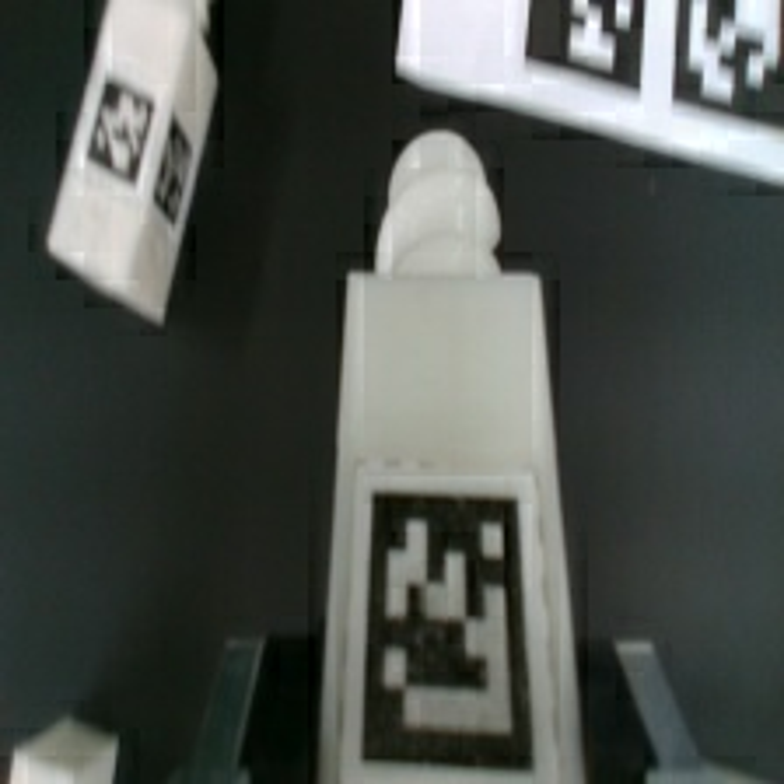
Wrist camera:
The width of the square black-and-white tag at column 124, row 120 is 1.8 cm.
